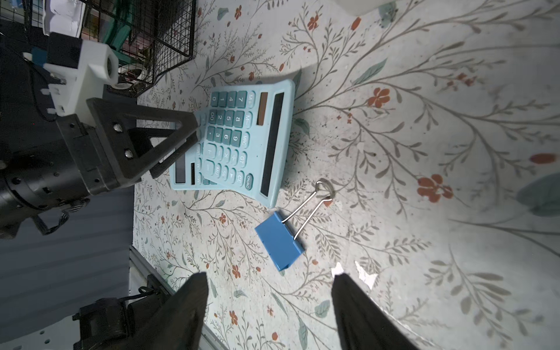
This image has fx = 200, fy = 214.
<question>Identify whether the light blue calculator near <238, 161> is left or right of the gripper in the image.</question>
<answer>left</answer>
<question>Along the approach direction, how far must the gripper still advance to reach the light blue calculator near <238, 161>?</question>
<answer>14.7 cm</answer>
